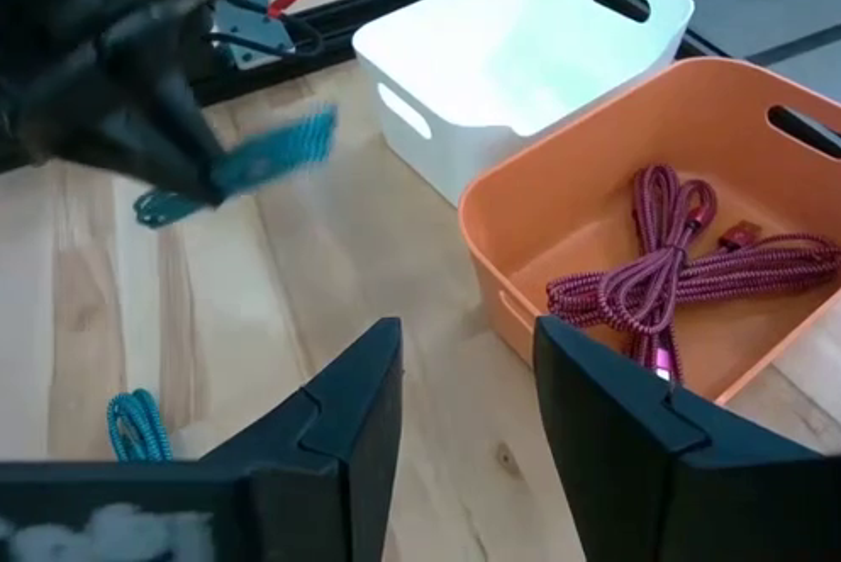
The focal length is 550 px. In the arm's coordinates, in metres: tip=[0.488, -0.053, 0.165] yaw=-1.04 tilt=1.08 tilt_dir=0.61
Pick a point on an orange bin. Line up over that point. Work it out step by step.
Orange bin: pixel (702, 206)
Spot straight below the gripper: (510, 553)
Offset right in the image ≈ 0.131 m
Offset up in the image ≈ 0.178 m
Image right, in the arm's axes = (cos(yaw), sin(yaw)) = (cos(-1.04), sin(-1.04)) = (0.506, -0.862)
Image up, in the arm's axes = (-sin(yaw), cos(yaw)) = (0.862, 0.506)
Move = offset right · image right + offset up · image up = 0.131 · (0.506, -0.862) + 0.178 · (0.862, 0.506) = (0.220, -0.023) m
Goal = tip + move = (0.488, -0.053) + (0.220, -0.023) = (0.708, -0.076) m
Length of the move = √(0.220² + (-0.023)²) = 0.221 m
Lined up before the move (within 0.02 m)? 0.221 ≥ 0.02, so no
